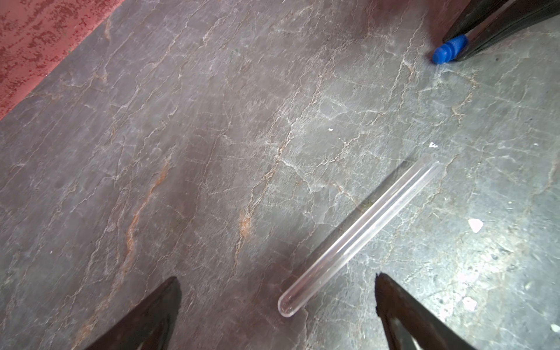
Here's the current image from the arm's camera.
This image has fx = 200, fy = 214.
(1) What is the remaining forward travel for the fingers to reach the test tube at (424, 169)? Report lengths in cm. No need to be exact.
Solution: 8 centimetres
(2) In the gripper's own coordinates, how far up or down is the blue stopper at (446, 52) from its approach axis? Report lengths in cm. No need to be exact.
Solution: Up: 10 centimetres
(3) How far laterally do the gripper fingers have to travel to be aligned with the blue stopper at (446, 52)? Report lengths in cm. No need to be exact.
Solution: Right: 14 centimetres
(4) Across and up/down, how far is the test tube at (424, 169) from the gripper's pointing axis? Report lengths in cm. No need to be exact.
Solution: Right: 11 centimetres, then up: 2 centimetres
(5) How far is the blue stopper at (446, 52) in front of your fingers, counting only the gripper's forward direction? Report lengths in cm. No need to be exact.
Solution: 13 centimetres
